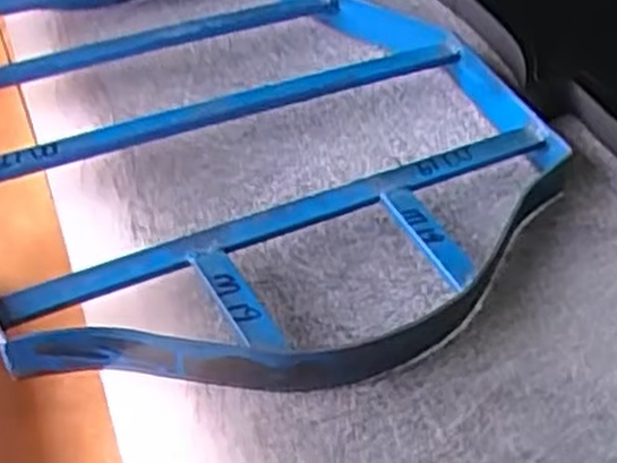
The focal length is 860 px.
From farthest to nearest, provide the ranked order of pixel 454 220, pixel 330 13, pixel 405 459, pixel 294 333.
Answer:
1. pixel 330 13
2. pixel 454 220
3. pixel 294 333
4. pixel 405 459

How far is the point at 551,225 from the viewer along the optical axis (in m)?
0.572

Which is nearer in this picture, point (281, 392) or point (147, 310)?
point (281, 392)

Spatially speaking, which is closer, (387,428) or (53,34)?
(387,428)

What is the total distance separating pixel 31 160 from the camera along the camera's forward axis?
546mm

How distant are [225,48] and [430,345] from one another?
338 mm

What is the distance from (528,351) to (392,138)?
20.6 centimetres

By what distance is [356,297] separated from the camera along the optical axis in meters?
0.514

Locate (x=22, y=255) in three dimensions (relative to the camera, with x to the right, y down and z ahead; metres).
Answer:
(-0.213, 0.018, 0.627)

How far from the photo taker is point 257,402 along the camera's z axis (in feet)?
1.480

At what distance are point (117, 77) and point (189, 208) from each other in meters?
0.162

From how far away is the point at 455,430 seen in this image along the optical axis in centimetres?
44.4

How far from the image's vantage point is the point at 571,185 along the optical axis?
593mm

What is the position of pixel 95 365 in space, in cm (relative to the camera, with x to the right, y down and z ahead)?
(-11.4, 7.2, 45.3)

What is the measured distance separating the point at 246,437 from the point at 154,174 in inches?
8.81

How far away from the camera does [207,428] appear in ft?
1.431

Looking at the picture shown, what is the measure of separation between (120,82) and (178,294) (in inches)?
9.45

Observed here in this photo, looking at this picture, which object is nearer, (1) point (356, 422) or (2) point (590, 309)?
(1) point (356, 422)

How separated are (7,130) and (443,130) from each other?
1.159ft

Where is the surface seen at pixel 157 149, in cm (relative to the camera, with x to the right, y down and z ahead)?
(-10.5, -5.7, 59.6)

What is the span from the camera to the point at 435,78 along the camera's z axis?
0.676m

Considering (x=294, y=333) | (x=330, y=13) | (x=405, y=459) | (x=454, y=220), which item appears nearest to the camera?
(x=405, y=459)

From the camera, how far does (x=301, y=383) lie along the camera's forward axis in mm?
446
